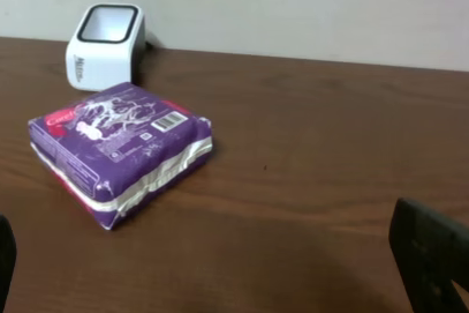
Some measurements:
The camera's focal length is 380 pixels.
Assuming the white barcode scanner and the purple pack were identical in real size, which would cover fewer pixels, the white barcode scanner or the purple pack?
the white barcode scanner
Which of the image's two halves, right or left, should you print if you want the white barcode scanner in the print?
left
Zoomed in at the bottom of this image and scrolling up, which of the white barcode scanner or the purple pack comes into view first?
the purple pack
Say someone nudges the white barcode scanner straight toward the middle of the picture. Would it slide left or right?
right
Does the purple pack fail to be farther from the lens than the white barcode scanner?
yes
